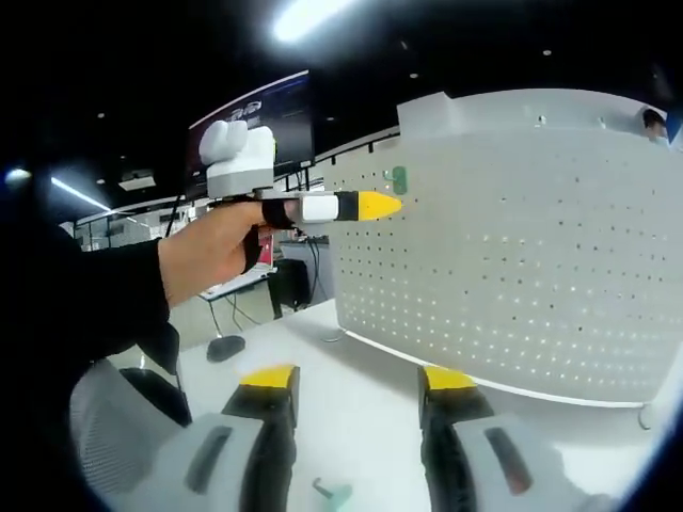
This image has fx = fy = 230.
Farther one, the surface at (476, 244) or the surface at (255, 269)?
The surface at (255, 269).

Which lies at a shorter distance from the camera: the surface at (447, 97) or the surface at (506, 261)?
The surface at (506, 261).

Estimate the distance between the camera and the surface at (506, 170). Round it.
0.21 meters.

